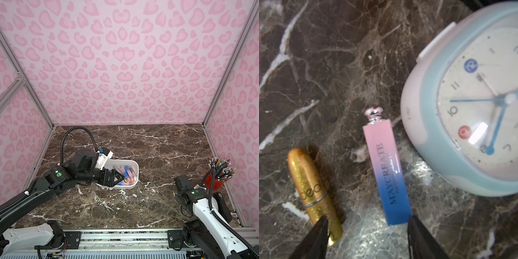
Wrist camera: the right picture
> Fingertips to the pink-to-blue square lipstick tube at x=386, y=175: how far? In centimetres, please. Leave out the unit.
2.5
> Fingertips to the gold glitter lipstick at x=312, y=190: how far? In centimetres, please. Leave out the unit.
4.5
